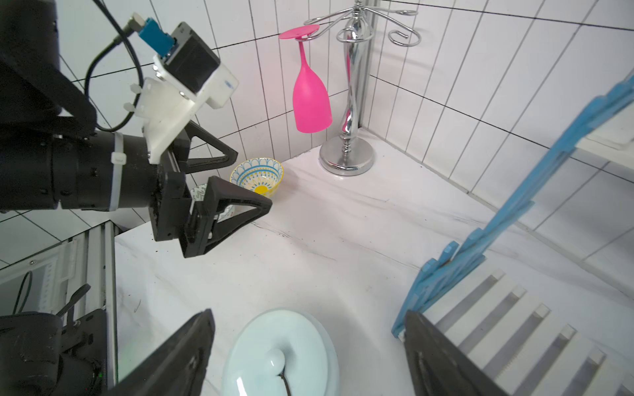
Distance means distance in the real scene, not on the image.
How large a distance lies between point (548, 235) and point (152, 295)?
0.771 meters

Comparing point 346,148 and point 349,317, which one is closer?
point 349,317

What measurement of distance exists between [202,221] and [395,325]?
0.289 meters

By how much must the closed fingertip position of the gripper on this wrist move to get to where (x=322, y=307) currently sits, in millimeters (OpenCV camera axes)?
(22, 116, 269)

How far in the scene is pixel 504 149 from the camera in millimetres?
454

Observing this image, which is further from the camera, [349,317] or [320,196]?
[320,196]

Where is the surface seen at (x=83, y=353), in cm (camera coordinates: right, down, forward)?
(-32.9, 21.3, 32.4)

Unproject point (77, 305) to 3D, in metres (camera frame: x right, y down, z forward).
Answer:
(-0.397, 0.172, 0.380)

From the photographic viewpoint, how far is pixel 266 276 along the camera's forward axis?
0.406 m

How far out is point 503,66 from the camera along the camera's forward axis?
0.402 metres

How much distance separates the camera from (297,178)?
0.583 meters

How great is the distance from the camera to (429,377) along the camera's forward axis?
8.0 centimetres

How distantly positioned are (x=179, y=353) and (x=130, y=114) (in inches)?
6.38

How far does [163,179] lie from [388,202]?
453mm

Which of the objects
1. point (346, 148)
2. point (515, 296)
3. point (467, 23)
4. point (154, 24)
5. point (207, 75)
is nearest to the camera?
point (154, 24)

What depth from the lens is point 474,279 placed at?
1.258 ft

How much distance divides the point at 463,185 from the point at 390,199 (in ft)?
0.654

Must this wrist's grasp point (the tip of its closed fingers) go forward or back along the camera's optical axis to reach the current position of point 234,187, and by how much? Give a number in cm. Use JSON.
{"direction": "forward", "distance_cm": 10.1}

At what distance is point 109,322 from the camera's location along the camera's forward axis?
360 millimetres

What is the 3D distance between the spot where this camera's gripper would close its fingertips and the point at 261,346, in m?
0.165

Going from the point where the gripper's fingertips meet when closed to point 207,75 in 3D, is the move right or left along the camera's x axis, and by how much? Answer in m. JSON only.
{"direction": "left", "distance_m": 0.071}

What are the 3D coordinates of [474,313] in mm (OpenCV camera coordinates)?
(260, 168, 346)

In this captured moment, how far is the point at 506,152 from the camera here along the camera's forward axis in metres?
0.454

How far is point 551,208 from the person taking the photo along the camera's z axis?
436 mm

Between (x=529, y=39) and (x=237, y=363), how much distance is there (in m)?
0.602

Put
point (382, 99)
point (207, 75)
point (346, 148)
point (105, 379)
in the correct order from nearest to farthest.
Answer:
1. point (207, 75)
2. point (105, 379)
3. point (346, 148)
4. point (382, 99)
